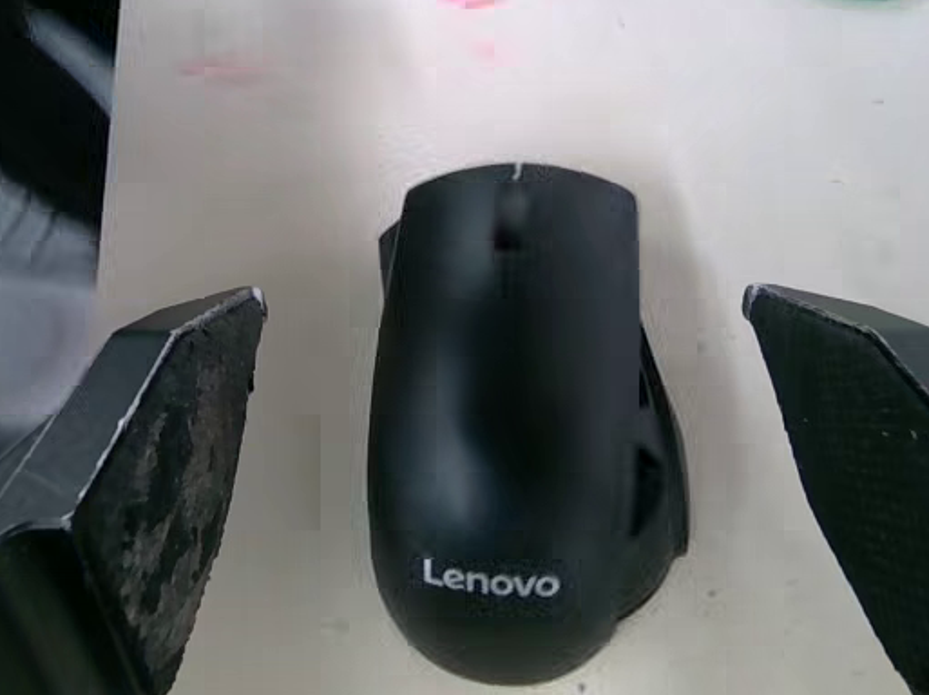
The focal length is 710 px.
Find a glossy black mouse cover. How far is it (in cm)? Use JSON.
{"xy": [527, 478], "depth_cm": 12.8}
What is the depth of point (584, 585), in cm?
12.4
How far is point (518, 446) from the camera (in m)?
0.131
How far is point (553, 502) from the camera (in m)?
0.127
